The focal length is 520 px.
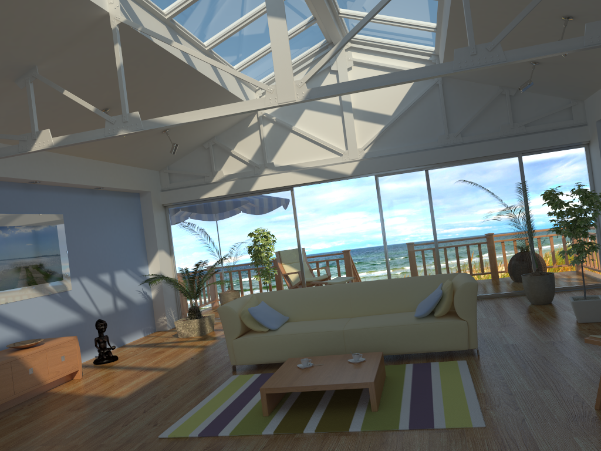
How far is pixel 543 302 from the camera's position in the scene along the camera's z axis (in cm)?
638

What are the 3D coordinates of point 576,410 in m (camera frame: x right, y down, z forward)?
(1.64, 1.10, 3.09)

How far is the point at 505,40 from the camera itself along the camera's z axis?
5.58 meters

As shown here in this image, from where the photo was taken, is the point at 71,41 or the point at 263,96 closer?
the point at 71,41

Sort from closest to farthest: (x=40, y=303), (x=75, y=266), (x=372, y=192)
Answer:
(x=40, y=303) → (x=75, y=266) → (x=372, y=192)

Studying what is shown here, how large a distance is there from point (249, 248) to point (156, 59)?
10.7ft

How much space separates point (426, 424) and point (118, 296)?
5367 mm

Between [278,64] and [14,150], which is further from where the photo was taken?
[14,150]

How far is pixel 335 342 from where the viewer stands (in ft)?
15.5

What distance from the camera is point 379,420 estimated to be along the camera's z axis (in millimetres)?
3283

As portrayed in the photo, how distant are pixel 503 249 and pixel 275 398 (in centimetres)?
477

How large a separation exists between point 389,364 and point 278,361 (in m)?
1.03

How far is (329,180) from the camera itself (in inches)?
311

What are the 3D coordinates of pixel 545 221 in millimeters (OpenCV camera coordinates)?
(3428, -53, 7280)

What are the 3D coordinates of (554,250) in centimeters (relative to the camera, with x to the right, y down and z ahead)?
(354, 35, 726)

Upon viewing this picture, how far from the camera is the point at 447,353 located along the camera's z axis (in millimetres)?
4711

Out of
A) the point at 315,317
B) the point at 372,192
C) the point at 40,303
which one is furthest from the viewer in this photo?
the point at 372,192

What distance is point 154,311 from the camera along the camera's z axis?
8215mm

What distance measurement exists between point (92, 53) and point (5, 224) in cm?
214

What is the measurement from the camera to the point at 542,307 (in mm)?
6259

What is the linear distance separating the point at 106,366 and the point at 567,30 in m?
6.02

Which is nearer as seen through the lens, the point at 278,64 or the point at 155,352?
the point at 278,64

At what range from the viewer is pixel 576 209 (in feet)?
17.2
